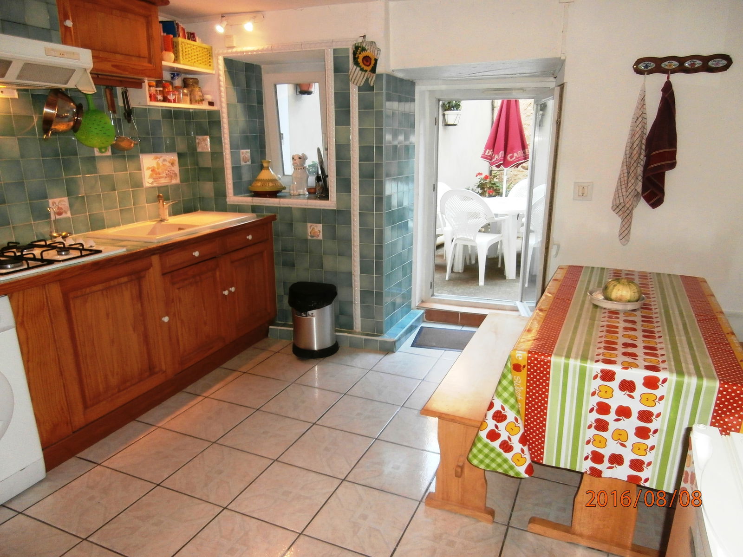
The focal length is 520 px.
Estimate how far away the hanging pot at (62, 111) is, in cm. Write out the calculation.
Edges: (59, 89), (59, 133)
Physical size ≈ 21.2 cm
Size in the image = 133 - 89 = 44 px
Depth = focal length · physical size / size in the image = 520 · 21.2 / 44 = 250.5 cm
